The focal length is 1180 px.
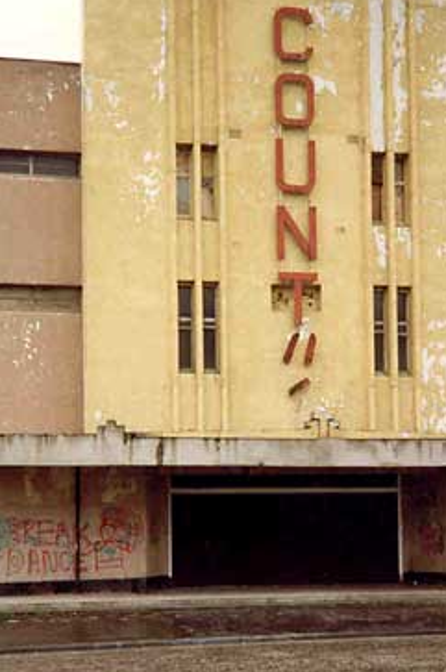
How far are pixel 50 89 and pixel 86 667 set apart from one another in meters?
17.0

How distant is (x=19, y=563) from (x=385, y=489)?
9.26 metres

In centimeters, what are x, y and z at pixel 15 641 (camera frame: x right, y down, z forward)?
(-335, 492, 1876)

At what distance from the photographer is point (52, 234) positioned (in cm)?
2860

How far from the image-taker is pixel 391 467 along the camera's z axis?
27140mm

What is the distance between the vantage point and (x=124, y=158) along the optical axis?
2818cm

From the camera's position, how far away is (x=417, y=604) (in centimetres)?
2451

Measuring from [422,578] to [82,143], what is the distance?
1355cm

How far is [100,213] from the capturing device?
1094 inches

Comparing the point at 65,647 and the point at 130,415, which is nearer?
the point at 65,647

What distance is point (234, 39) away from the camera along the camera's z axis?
29048 mm

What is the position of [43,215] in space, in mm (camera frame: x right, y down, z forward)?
(-4291, -2858, 28647)

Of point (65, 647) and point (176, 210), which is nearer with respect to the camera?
point (65, 647)

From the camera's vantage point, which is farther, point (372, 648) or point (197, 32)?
point (197, 32)

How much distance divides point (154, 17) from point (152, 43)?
24.1 inches

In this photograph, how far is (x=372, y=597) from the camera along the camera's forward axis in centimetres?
2577

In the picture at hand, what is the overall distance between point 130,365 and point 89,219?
353 cm

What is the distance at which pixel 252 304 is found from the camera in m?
28.0

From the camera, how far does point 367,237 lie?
94.3 ft

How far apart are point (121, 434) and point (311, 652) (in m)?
9.73

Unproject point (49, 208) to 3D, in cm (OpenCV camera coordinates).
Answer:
(-416, -304, 2869)
